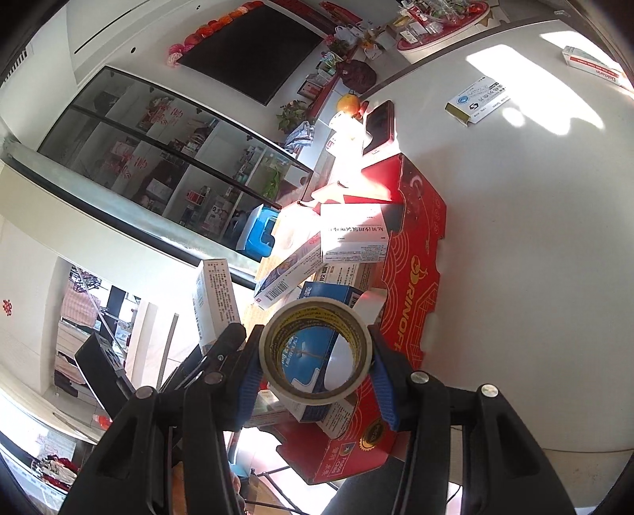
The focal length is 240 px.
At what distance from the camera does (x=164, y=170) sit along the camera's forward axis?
1.36 m

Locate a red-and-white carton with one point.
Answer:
(594, 65)

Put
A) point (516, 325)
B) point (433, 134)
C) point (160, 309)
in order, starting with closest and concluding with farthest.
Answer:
point (516, 325), point (433, 134), point (160, 309)

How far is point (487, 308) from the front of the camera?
0.564ft

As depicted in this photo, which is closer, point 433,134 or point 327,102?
point 433,134

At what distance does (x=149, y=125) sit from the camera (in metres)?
1.24

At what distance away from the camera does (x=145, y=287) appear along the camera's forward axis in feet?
3.35

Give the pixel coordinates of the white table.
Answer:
(535, 277)

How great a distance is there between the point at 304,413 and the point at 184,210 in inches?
65.83

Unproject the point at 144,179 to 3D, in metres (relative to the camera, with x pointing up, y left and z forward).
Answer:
(0.600, 1.185, 1.288)

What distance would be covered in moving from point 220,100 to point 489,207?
2304mm

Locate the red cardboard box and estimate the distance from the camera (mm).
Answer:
(416,254), 195 mm

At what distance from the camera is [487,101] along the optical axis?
207 mm

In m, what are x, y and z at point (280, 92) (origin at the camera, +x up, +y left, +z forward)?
(1.806, 0.378, 2.040)

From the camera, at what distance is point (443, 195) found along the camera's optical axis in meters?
0.25

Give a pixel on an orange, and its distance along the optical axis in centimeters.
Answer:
[349, 104], 51.1 centimeters

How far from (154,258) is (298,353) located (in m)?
1.15

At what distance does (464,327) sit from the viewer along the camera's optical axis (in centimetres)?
18.4

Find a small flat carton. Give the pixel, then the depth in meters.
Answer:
[478, 101], 0.220 meters

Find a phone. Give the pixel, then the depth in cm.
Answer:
(380, 123), 41.7 cm

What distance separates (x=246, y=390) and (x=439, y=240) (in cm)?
23.9

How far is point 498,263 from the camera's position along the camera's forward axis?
0.18m

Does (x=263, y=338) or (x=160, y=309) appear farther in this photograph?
(x=160, y=309)
